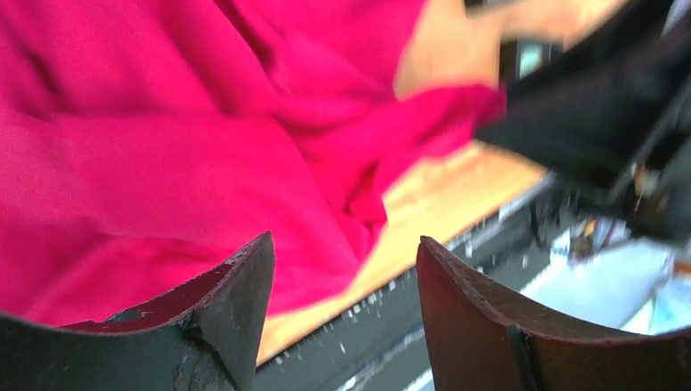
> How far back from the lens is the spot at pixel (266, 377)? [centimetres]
about 30.4 cm
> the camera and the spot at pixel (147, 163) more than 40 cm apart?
no
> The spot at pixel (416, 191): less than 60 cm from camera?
yes
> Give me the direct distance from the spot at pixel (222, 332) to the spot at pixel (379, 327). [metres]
about 0.294 m
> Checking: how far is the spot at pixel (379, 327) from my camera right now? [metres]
about 0.358 m
